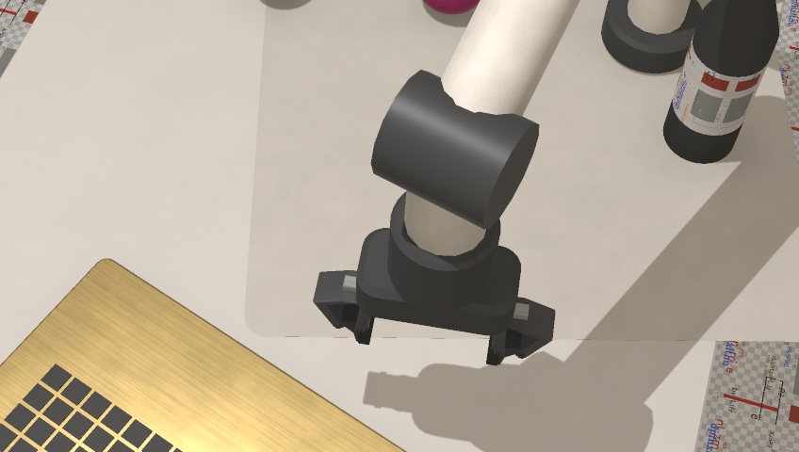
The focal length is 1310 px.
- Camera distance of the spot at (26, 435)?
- 92.4 cm
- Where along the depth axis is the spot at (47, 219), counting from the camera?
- 103.4 cm
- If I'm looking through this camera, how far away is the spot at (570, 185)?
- 106.2 cm
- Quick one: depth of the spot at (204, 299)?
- 99.9 cm
